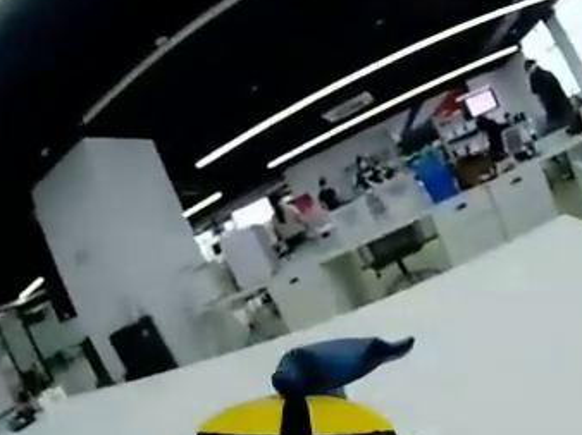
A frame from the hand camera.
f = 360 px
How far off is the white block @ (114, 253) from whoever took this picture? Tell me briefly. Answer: Roughly 9.4 ft.
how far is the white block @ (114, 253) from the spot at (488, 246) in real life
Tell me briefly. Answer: Around 9.3 ft, point to point.
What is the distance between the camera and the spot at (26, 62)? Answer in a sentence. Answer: I'd say 6.4 ft.
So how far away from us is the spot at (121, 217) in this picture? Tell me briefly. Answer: 9.6 ft from the camera.
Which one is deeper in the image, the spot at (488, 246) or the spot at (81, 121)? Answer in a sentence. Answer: That's the spot at (81, 121).
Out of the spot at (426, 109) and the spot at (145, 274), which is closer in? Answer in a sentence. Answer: The nearer one is the spot at (145, 274).
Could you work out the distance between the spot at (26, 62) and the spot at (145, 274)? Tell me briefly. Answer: Around 6.5 ft.
